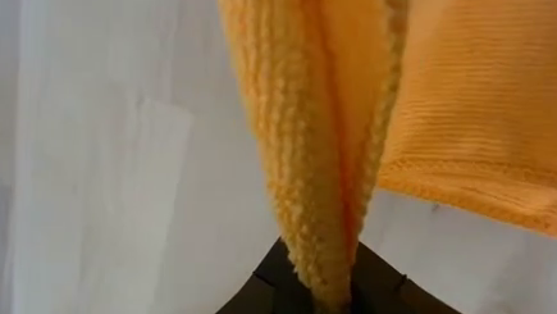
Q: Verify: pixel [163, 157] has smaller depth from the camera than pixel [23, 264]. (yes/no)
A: Yes.
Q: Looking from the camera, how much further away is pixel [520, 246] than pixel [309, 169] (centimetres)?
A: 7.7 centimeters.
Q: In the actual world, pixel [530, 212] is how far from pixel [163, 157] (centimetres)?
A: 15.1 centimeters.
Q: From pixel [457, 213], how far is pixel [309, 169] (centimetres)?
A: 10.4 centimeters.
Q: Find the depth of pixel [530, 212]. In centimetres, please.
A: 14.5 centimeters.
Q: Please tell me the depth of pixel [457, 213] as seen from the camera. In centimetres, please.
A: 15.9 centimeters.
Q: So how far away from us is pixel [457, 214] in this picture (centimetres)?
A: 15.9 centimeters.
